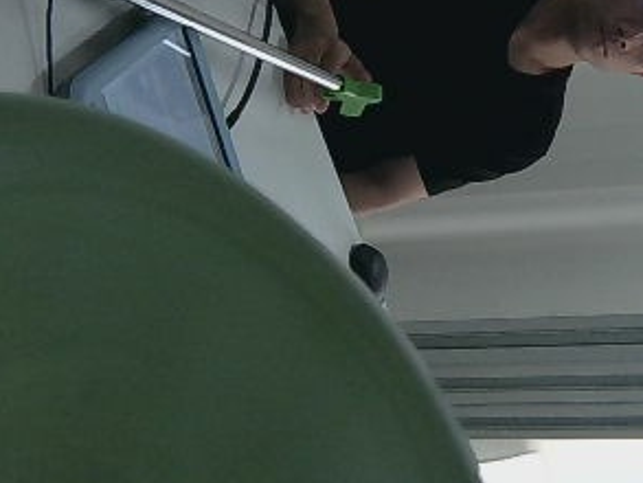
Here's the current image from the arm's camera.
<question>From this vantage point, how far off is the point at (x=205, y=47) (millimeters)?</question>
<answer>The camera is 1095 mm from the point at (x=205, y=47).</answer>
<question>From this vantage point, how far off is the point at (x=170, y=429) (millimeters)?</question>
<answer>The camera is 211 mm from the point at (x=170, y=429).</answer>
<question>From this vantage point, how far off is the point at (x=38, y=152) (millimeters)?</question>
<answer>The camera is 208 mm from the point at (x=38, y=152).</answer>
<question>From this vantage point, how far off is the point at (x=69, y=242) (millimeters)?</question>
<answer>The camera is 212 mm from the point at (x=69, y=242).</answer>
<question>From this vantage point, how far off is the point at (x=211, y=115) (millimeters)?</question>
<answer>The camera is 1047 mm from the point at (x=211, y=115).</answer>
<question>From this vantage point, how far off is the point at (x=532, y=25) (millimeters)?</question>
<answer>The camera is 1342 mm from the point at (x=532, y=25).</answer>
